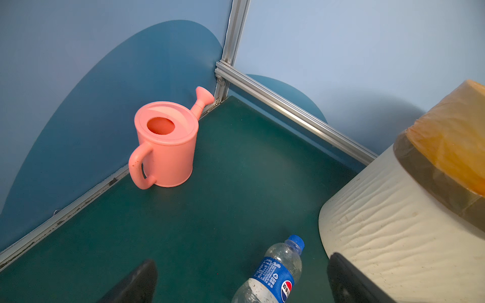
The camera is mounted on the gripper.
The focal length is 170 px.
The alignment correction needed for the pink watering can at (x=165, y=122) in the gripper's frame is 116 millimeters left and 24 millimeters up.
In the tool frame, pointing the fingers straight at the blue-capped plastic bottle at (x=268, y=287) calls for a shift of 43 millimeters right and 155 millimeters down.
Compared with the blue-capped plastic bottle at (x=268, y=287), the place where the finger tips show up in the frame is higher.
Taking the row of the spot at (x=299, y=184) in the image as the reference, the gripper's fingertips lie below it.
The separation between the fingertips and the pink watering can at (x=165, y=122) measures 248 millimeters.
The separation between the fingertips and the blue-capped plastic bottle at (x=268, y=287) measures 179 millimeters.
